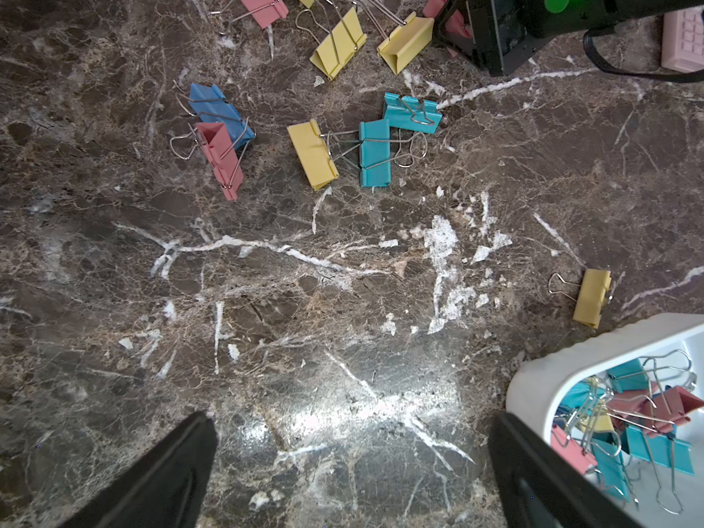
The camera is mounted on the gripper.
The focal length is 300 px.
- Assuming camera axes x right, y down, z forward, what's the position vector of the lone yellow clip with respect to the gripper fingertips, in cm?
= (23.1, -1.2, 19.7)
